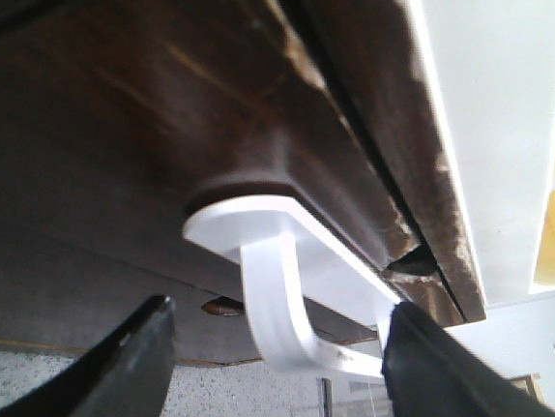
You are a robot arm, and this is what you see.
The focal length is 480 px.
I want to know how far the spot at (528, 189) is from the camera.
14.8 cm or so.

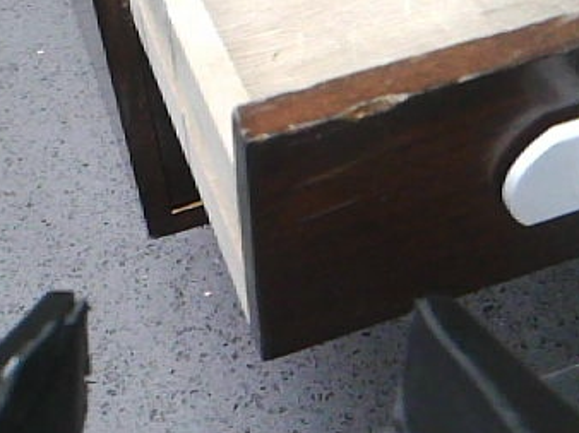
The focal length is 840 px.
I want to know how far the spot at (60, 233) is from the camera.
37.9 cm or so.

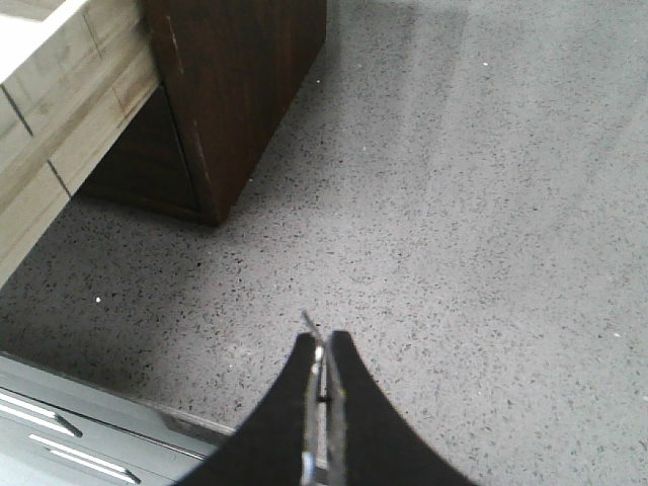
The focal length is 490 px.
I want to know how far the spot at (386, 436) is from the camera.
7.4 cm or so.

